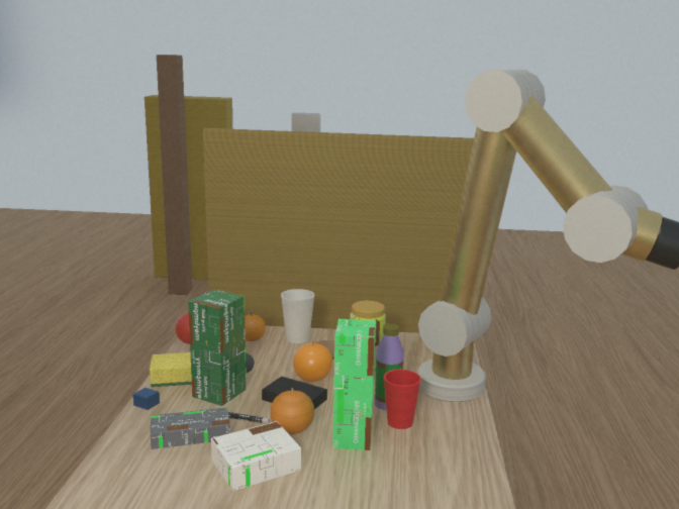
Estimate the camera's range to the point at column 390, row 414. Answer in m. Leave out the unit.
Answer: 1.23
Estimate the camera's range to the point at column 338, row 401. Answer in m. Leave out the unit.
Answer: 1.14
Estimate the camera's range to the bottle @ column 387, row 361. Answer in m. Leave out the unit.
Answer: 1.27
